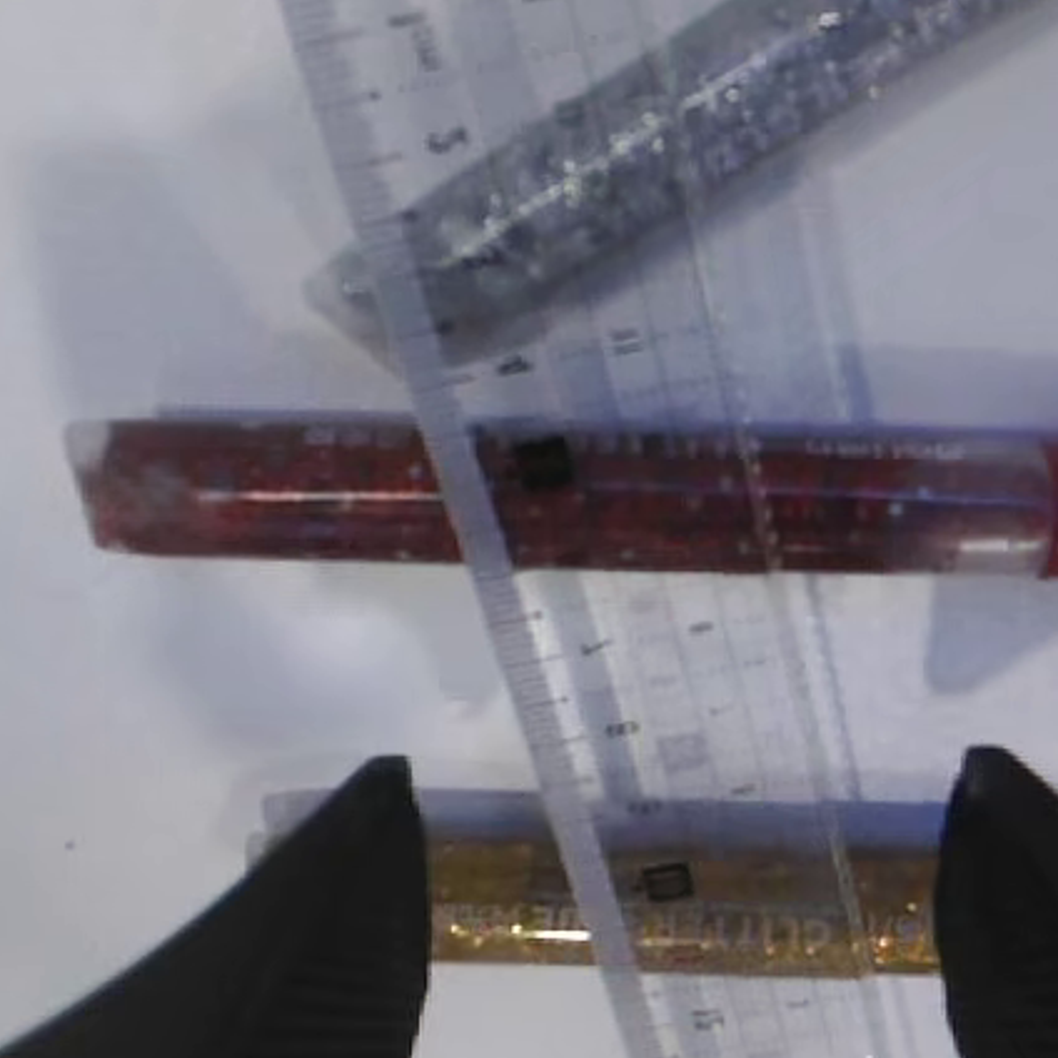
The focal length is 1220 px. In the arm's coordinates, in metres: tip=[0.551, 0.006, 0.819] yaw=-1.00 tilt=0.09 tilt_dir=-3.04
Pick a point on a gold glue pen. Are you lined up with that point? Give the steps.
Gold glue pen: pixel (882, 917)
Where the gripper would land: (680, 678)
Error right in the image ≈ 0.024 m
Error up in the image ≈ -0.027 m
Image right, in the arm's axes = (cos(yaw), sin(yaw)) = (cos(-1.00), sin(-1.00)) = (0.540, -0.841)
Image up, in the arm's axes = (-sin(yaw), cos(yaw)) = (0.841, 0.540)
Move = error right × image right + error up × image up = 0.024 × (0.540, -0.841) + (-0.027) × (0.841, 0.540) = (-0.010, -0.035) m
New position = tip + move = (0.551, 0.006) + (-0.010, -0.035) = (0.541, -0.029) m
Length of the move = √((-0.010)² + (-0.035)²) = 0.036 m
Lined up (within 0.02 m)? 0.036 ≥ 0.02, so no
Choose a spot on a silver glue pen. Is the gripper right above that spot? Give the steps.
Silver glue pen: pixel (707, 118)
Where the gripper would land: (680, 678)
Error right in the image ≈ 0.002 m
Error up in the image ≈ 0.061 m
Image right, in the arm's axes = (cos(yaw), sin(yaw)) = (cos(-1.00), sin(-1.00)) = (0.540, -0.841)
Image up, in the arm's axes = (-sin(yaw), cos(yaw)) = (0.841, 0.540)
Move = error right × image right + error up × image up = 0.002 × (0.540, -0.841) + 0.061 × (0.841, 0.540) = (0.052, 0.031) m
New position = tip + move = (0.551, 0.006) + (0.052, 0.031) = (0.603, 0.037) m
Length of the move = √(0.052² + 0.031²) = 0.061 m
Lined up (within 0.02 m)? 0.061 ≥ 0.02, so no
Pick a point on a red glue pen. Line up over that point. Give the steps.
Red glue pen: pixel (707, 497)
Where the gripper would land: (680, 678)
Error right in the image ≈ 0.003 m
Error up in the image ≈ 0.024 m
Image right, in the arm's axes = (cos(yaw), sin(yaw)) = (cos(-1.00), sin(-1.00)) = (0.540, -0.841)
Image up, in the arm's axes = (-sin(yaw), cos(yaw)) = (0.841, 0.540)
Move = error right × image right + error up × image up = 0.003 × (0.540, -0.841) + 0.024 × (0.841, 0.540) = (0.022, 0.010) m
New position = tip + move = (0.551, 0.006) + (0.022, 0.010) = (0.573, 0.016) m
Length of the move = √(0.022² + 0.010²) = 0.024 m
Already lined up (within 0.02 m)? 0.024 ≥ 0.02, so no
